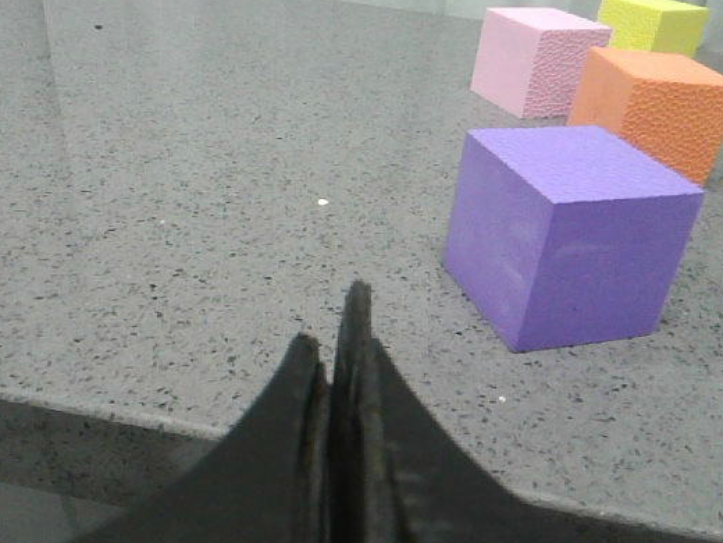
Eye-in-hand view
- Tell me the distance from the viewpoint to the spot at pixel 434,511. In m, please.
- Roughly 0.068m
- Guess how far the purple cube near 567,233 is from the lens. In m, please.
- Roughly 0.219m
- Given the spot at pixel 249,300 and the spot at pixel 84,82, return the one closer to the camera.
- The spot at pixel 249,300
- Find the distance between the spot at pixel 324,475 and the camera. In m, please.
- Roughly 0.100m
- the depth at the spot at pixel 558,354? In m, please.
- Roughly 0.243m
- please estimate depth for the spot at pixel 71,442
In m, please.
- Roughly 0.201m
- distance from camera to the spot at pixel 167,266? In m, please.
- Roughly 0.262m
